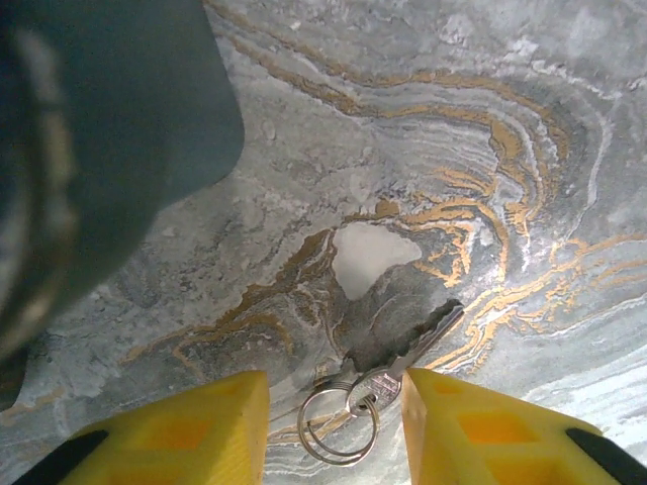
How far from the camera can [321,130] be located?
8.9 centimetres

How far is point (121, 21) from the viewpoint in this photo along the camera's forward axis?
81mm

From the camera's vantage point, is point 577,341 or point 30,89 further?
point 577,341

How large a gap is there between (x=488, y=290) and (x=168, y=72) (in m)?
0.092

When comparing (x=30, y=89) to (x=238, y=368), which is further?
(x=238, y=368)

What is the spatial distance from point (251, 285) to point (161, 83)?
1.97 inches

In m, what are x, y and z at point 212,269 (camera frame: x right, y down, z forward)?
(-0.027, 0.007, 0.097)

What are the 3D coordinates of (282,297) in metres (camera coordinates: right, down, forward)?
(-0.010, 0.014, 0.100)

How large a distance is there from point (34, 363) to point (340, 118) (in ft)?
0.323

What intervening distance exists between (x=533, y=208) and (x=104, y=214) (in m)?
0.103

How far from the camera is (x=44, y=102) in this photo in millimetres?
83

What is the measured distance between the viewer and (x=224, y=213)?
93 millimetres

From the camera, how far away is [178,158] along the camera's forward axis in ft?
0.292

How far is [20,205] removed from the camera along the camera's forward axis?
8.8 centimetres

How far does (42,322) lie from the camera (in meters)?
0.098

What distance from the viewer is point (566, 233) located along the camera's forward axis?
99mm

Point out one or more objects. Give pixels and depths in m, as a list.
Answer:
- dark blue painted tin (102, 152): 0.088 m
- grey marble-patterned tabletop (505, 121): 0.091 m
- small silver metal key (420, 345): 0.106 m
